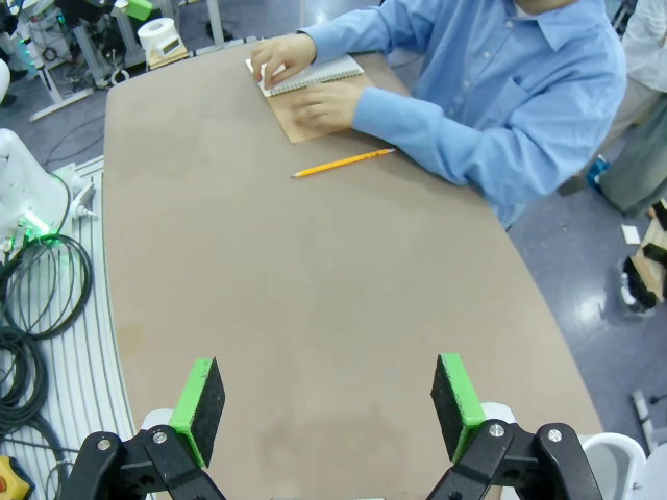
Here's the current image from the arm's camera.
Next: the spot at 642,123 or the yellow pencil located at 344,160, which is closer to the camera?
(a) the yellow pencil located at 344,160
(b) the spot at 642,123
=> a
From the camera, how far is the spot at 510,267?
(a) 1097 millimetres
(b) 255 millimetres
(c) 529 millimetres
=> c
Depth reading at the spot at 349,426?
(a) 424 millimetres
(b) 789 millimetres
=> a
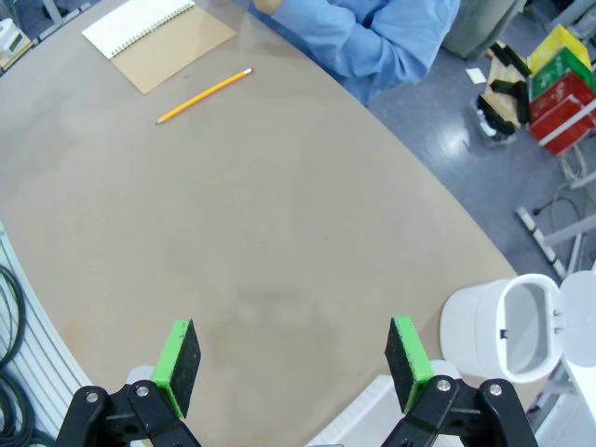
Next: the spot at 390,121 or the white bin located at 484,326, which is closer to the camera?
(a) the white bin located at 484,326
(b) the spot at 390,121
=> a
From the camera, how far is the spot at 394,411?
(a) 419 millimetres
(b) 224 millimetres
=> a
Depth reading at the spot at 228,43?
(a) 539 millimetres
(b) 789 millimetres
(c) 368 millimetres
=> a
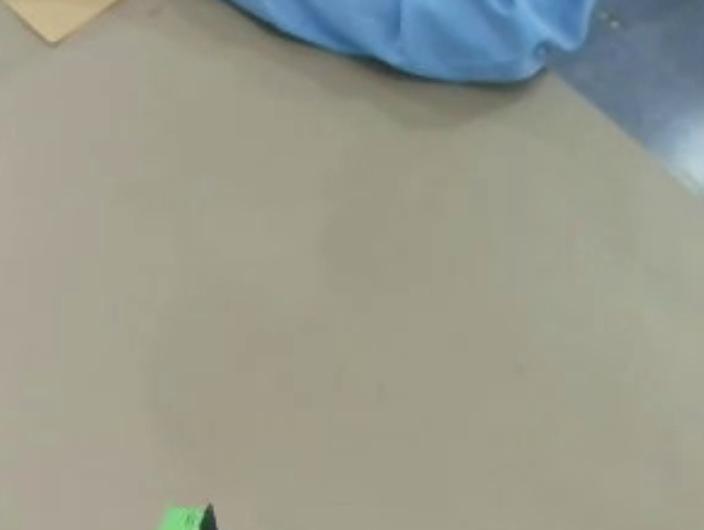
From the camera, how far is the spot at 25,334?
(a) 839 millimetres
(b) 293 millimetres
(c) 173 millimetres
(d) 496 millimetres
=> d
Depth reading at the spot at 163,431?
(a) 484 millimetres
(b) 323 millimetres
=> a
